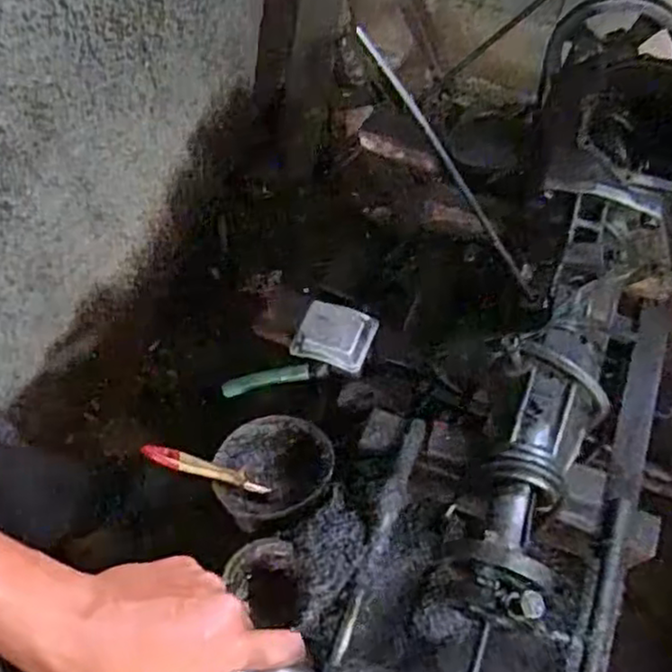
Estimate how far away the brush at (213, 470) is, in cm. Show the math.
Edge pixels: (140, 448), (271, 491)
Actual size across the view: about 14.4 cm
Size in pixels = sqrt((271 - 140)^2 + (491 - 448)^2) = 138 px
Focal length: about 690 px
Distance from the camera = focal length * actual size / size in pixels = 690 * 14.4 / 138 = 72.0 cm
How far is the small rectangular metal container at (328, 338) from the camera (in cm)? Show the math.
Edge pixels: (298, 325), (369, 350)
Actual size across the view: about 8.7 cm
Size in pixels = sqrt((369 - 298)^2 + (350 - 325)^2) = 75 px
Distance from the camera = focal length * actual size / size in pixels = 690 * 8.7 / 75 = 80.0 cm
